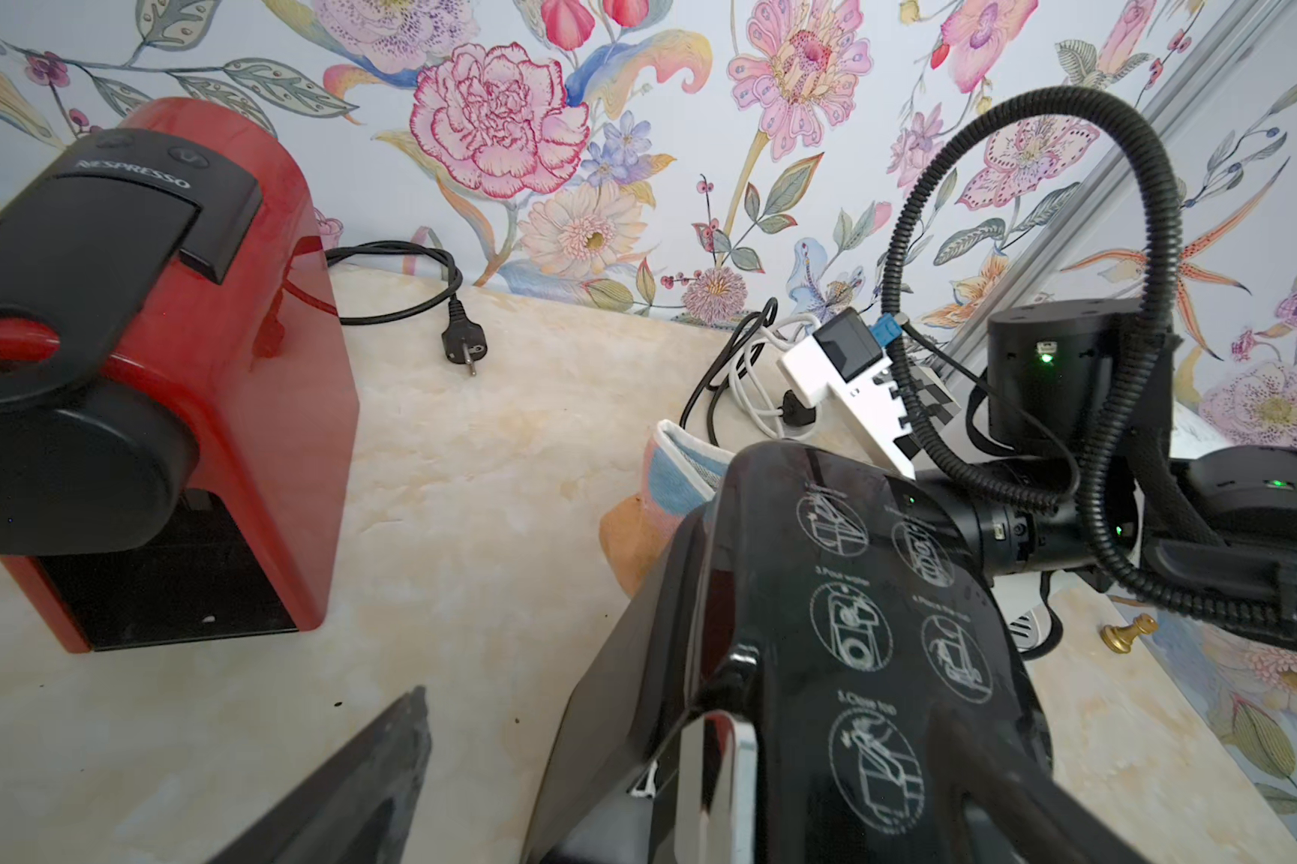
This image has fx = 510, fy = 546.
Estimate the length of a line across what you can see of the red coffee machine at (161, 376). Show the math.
Real span ≈ 25.3 cm
Opposite edges: (161, 100), (161, 642)
Apparent span = 642 - 100 = 542 px
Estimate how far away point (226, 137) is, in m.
0.240
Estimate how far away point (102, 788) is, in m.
0.227
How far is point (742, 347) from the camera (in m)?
0.574
